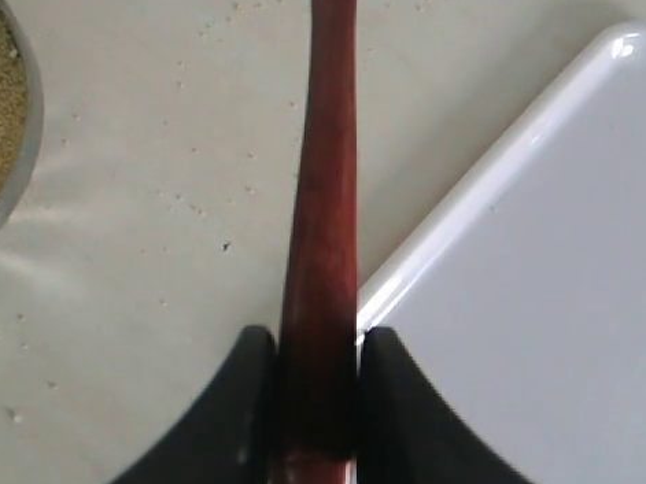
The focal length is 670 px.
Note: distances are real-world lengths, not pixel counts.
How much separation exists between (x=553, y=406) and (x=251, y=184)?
16.6cm

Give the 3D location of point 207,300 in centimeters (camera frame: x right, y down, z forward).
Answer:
(-5.0, 2.5, 29.3)

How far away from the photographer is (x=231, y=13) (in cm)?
30.9

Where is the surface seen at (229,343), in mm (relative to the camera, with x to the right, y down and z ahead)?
(-40, 43, 293)

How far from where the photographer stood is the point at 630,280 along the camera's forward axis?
0.320 metres

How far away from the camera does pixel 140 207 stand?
0.294 meters

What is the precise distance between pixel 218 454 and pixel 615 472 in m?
0.279

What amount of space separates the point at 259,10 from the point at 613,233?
19.7cm

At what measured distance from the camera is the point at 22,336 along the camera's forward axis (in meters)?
0.281

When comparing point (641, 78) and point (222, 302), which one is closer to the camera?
point (222, 302)

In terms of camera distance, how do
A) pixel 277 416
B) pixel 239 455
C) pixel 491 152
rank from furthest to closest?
pixel 491 152 → pixel 277 416 → pixel 239 455

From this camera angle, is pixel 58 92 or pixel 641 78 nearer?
pixel 58 92

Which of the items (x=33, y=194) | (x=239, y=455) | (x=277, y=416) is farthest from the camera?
(x=33, y=194)

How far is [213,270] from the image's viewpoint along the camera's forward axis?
0.968ft

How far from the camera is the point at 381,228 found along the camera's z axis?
308mm

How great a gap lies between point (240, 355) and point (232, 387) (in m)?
0.010

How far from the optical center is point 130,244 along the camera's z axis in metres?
0.291

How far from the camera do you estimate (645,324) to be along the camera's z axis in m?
0.318

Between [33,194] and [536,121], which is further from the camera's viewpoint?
[536,121]

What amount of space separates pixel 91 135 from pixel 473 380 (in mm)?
200

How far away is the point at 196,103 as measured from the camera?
0.992 ft

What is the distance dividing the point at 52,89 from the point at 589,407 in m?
0.276

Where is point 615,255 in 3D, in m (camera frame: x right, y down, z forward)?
(0.137, 0.006, 0.320)
